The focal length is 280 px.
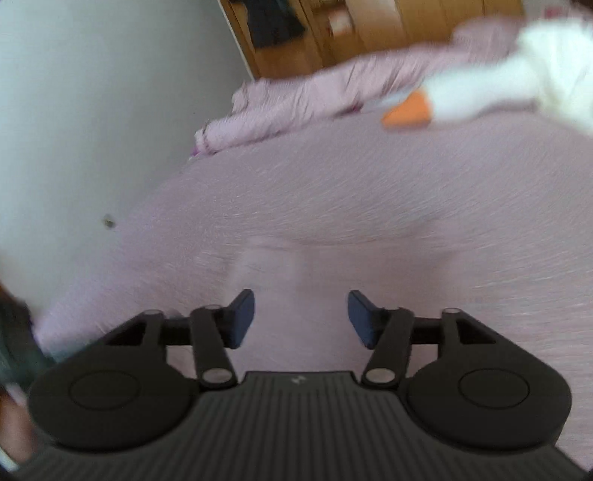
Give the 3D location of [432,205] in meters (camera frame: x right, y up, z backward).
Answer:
(0.183, 0.046, -0.342)

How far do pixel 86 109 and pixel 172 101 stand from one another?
2.949ft

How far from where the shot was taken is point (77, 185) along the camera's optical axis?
57.58 inches

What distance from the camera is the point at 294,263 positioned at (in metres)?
0.348

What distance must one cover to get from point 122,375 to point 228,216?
491mm

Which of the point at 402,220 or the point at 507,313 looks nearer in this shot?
the point at 507,313

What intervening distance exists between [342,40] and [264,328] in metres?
2.800

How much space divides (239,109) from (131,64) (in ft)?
5.061

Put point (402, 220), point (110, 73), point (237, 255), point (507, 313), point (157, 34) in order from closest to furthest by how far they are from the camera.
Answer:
point (507, 313), point (402, 220), point (237, 255), point (110, 73), point (157, 34)

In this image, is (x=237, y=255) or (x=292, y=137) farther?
(x=292, y=137)

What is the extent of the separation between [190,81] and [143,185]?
1.216m

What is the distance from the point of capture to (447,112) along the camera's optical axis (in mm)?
491

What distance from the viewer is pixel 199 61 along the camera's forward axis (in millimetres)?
2400

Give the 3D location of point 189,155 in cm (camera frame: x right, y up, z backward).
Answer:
(-100.5, 79.6, -240.0)

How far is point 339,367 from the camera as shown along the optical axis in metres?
0.223

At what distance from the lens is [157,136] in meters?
2.072

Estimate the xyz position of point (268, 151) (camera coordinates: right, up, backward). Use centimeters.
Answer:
(-7.8, 24.4, -73.9)

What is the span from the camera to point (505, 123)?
437 millimetres

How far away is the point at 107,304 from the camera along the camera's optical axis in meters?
0.443

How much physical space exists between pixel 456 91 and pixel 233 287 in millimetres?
583

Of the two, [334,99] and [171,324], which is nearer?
[171,324]

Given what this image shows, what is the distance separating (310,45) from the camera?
2657 millimetres

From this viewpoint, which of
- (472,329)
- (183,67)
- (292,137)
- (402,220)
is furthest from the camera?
(183,67)
